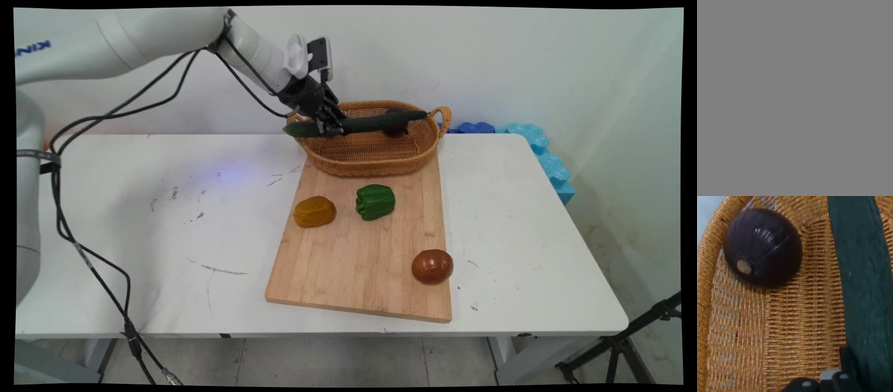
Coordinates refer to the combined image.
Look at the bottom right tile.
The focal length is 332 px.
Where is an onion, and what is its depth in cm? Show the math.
Position in the image: (762, 247)
Edge pixels: (756, 284), (770, 210)
Span in the image = sqrt((770 - 756)^2 + (284 - 210)^2) = 75 px
Real span: about 6.7 cm
Distance from the camera = focal length * real span / span in the image = 332 * 6.7 / 75 = 29.7 cm
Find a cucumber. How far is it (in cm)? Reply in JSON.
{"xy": [866, 300], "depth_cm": 17.5}
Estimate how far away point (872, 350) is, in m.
0.172
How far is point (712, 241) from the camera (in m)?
0.303
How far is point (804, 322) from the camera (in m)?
0.327
